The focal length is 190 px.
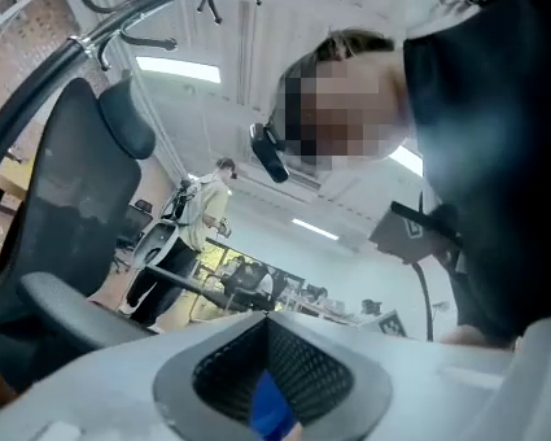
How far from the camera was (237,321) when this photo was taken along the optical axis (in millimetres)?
97

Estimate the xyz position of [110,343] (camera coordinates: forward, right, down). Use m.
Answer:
(0.149, -0.174, 0.136)

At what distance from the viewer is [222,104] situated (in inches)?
104.69

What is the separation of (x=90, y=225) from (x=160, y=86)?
10.892 ft

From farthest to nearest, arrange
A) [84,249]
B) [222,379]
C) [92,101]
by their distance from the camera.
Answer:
[84,249] → [92,101] → [222,379]

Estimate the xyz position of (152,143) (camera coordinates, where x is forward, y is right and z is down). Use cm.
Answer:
(64.5, -48.0, -30.4)

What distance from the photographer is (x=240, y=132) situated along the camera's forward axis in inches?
123.72

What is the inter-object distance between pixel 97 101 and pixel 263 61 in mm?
2204

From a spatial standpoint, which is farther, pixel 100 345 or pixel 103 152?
pixel 103 152

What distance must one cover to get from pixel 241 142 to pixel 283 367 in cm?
365.4

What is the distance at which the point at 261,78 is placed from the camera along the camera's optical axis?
2.104 m

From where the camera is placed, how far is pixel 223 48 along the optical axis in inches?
71.04

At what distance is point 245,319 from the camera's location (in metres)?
0.100

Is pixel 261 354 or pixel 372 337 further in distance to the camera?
pixel 261 354

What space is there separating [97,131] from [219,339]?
0.632 meters

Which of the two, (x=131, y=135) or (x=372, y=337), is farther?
(x=131, y=135)

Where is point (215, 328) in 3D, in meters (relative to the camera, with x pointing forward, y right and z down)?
(0.087, -0.029, 0.054)

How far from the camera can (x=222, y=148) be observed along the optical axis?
3.721 metres

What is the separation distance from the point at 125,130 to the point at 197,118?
3.121m

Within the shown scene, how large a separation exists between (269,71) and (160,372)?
2681 millimetres

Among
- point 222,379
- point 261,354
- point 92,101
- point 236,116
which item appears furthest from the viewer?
point 236,116

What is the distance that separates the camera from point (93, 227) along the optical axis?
458 mm

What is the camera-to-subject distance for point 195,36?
1685 mm
